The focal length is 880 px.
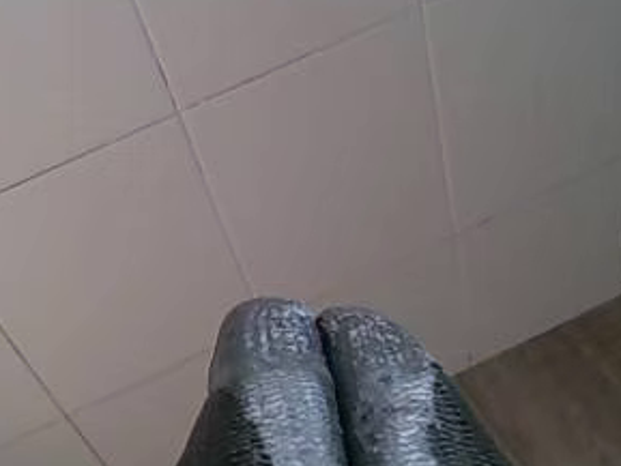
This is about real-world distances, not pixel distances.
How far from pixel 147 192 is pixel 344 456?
58.6 centimetres

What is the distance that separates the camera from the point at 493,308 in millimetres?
922

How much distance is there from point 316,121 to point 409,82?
79mm

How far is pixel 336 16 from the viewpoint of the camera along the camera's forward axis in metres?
0.609

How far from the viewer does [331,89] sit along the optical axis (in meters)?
0.649

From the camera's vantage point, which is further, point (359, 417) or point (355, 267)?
point (355, 267)

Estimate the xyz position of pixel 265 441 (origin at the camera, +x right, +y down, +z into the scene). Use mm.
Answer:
(-3, 15, 63)

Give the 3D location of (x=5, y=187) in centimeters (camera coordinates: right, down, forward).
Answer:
(-21.2, -3.1, 59.0)

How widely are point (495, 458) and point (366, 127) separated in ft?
2.061

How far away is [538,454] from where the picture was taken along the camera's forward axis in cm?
89.0

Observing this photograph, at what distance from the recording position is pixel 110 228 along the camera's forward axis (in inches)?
25.47

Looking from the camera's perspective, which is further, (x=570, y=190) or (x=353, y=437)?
(x=570, y=190)

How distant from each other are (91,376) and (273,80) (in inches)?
12.22

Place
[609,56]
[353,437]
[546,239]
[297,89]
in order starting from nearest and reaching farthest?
1. [353,437]
2. [297,89]
3. [609,56]
4. [546,239]

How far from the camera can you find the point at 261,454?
0.205ft

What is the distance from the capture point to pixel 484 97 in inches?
28.47

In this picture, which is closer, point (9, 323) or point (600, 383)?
point (9, 323)

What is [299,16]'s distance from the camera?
0.597m

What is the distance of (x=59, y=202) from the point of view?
0.614 m

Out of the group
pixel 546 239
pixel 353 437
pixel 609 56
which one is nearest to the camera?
pixel 353 437

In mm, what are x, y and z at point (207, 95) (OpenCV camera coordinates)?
(-73, -96, 607)

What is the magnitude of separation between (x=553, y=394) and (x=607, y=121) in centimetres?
30.2

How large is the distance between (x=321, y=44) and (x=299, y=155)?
0.096 m
